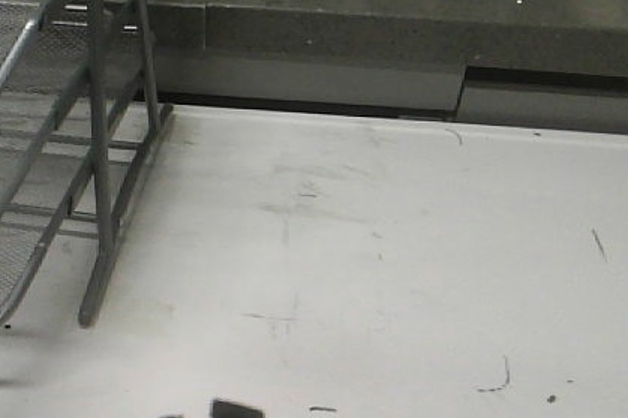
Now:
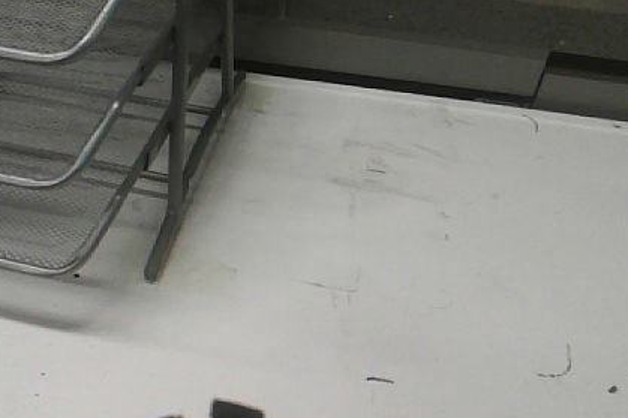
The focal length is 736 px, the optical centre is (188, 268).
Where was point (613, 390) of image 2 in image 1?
[552, 399]
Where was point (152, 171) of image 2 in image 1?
[79, 212]
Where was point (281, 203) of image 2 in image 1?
[214, 234]
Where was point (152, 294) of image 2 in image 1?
[86, 340]
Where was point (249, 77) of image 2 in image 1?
[176, 108]
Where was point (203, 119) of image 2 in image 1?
[130, 154]
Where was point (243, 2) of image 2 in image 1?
[163, 35]
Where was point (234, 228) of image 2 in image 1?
[169, 264]
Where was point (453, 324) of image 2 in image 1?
[392, 345]
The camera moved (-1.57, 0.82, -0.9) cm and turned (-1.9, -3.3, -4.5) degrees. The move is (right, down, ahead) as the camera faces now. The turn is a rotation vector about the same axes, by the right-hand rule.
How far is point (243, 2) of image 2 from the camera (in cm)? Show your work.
In image 1: (163, 35)
Lens distortion: small
Without the rotation = (163, 35) rotated by (1.9, 3.3, 4.5) degrees = (225, 8)
Disparity in x = 225 - 243 = -18 px
Pixels from centre = 225 - 188 = 37 px
Depth = (focal length · move right - pixels from centre · move ahead) / disparity = (736 · (-1.57) - 37 · (-0.9)) / (-18) = (-1155.52 - (-33.3)) / (-18) = -1122.22 / (-18) = 62.3 cm
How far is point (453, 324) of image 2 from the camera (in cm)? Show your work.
In image 1: (392, 345)
Lens distortion: small
Without the rotation = (392, 345) rotated by (1.9, 3.3, 4.5) degrees = (432, 339)
Disparity in x = 432 - 453 = -21 px
Pixels from centre = 432 - 188 = 244 px
Depth = (focal length · move right - pixels from centre · move ahead) / disparity = (736 · (-1.57) - 244 · (-0.9)) / (-21) = (-1155.52 - (-219.6)) / (-21) = -935.92 / (-21) = 44.6 cm
